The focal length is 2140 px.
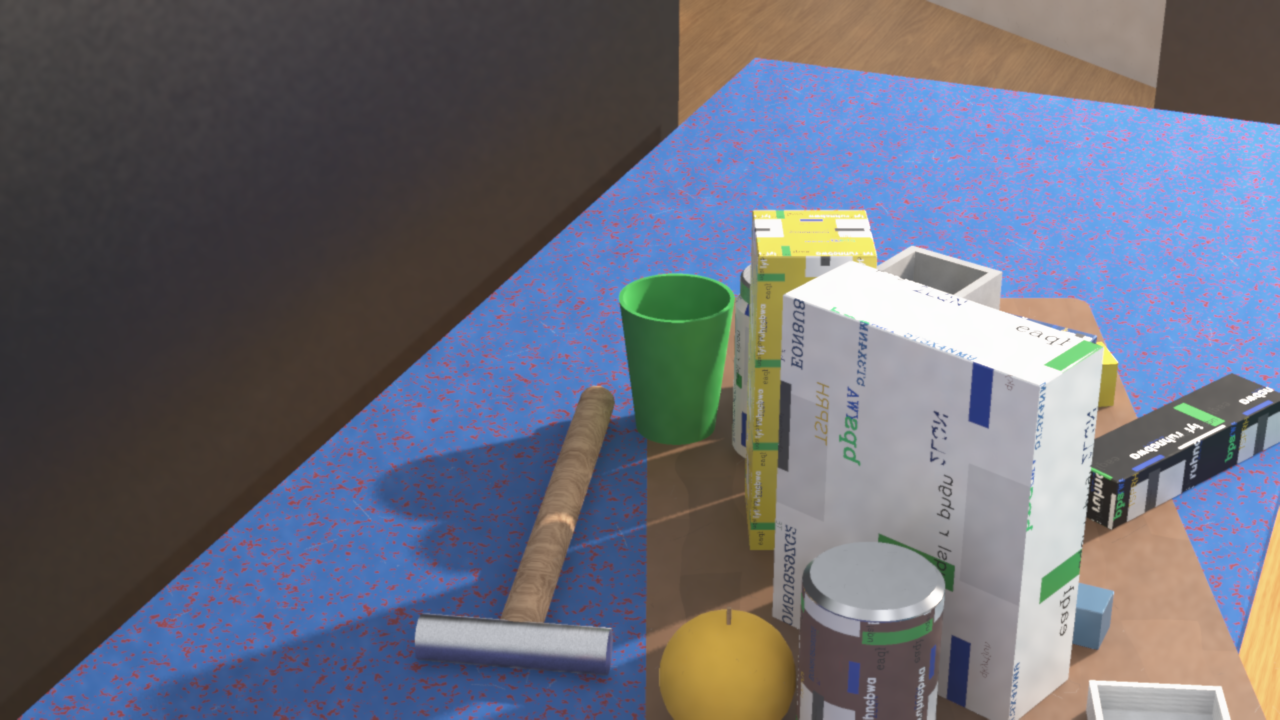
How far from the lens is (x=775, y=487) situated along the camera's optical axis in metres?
1.32

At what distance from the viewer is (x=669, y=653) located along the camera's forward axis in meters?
1.15

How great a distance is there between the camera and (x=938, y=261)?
5.145 feet

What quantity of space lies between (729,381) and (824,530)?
1.121ft

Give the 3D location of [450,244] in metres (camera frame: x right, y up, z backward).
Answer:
(-0.160, 0.097, -1.805)

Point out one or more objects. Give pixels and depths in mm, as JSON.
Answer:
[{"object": "box", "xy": [1179, 447], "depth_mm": 1387}]

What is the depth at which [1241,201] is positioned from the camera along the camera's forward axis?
185.5cm

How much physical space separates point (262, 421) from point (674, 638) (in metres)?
0.51

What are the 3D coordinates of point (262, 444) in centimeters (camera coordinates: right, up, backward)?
(-27.6, -6.2, -156.5)

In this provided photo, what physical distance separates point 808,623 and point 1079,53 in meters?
3.73

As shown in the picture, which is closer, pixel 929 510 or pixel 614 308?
pixel 929 510

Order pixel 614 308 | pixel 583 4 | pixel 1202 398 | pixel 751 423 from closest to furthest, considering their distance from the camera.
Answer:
pixel 751 423, pixel 1202 398, pixel 614 308, pixel 583 4

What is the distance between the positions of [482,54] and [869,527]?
0.75 metres

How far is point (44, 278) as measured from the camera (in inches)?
50.58

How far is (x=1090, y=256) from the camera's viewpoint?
174.9cm

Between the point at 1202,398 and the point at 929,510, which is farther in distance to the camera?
the point at 1202,398

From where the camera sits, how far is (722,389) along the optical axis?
153.7 centimetres

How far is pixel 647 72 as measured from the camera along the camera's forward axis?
7.114 feet
